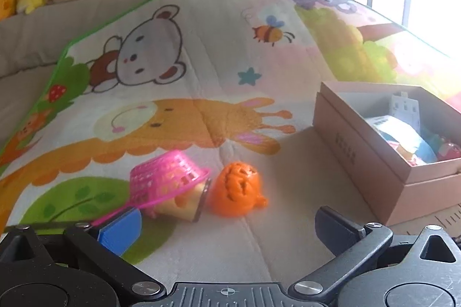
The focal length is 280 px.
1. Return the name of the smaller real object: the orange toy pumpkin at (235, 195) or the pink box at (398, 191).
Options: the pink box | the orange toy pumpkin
the orange toy pumpkin
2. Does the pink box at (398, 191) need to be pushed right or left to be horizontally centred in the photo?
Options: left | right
left
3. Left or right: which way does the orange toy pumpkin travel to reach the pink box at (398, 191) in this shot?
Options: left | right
right
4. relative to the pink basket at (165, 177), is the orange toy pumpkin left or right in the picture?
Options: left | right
right
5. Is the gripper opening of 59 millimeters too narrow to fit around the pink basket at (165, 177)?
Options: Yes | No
No
